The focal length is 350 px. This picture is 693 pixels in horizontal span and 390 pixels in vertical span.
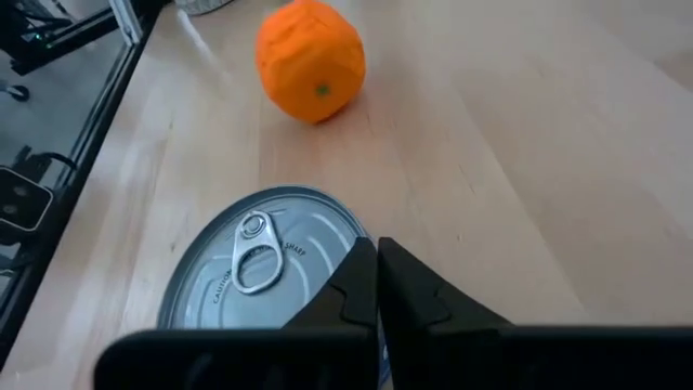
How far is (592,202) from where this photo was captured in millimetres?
156

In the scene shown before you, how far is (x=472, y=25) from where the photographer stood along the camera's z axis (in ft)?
0.839

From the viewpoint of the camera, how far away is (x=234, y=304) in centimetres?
12.8

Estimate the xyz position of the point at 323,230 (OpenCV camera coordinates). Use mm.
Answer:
(-8, 14, 133)

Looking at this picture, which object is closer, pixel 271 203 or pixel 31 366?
pixel 271 203

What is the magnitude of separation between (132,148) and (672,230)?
386mm

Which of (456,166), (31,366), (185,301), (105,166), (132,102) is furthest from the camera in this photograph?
(132,102)

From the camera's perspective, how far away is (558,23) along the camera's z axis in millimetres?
226

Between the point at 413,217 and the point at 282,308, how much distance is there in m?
0.089

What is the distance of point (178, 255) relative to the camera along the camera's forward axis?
22.8cm

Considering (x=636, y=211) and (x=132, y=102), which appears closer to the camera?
(x=636, y=211)

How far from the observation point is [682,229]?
13.8 cm

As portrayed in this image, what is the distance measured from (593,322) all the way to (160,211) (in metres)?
0.267

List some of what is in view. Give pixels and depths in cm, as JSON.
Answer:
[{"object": "tuna can", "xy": [265, 270], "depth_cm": 13.0}, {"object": "orange fruit", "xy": [311, 57], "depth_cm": 20.6}]

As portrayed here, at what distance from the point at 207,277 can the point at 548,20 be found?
0.846 ft

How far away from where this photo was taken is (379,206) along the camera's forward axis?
0.194 m

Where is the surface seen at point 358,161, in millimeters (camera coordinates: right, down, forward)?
(9, -19, 218)

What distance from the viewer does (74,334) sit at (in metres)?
0.220
